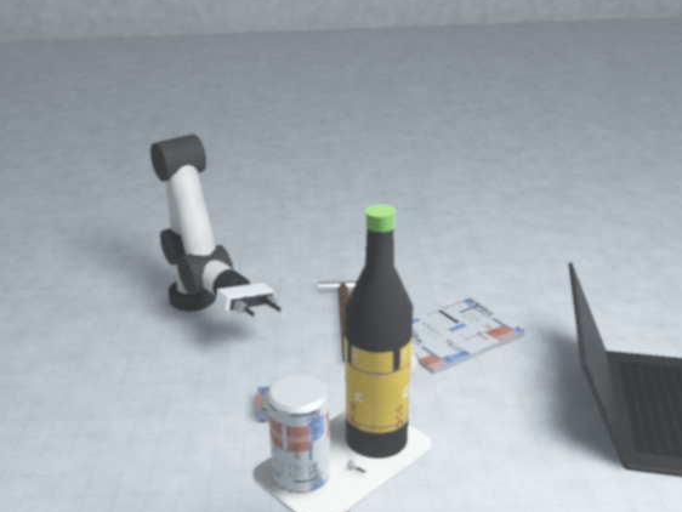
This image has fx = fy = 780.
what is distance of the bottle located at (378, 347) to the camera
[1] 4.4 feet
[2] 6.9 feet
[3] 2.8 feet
3
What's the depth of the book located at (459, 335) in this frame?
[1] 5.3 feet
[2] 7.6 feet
1
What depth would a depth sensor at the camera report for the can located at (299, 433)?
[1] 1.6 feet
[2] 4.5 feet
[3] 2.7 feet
3
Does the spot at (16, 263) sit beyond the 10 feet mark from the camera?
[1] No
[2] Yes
1
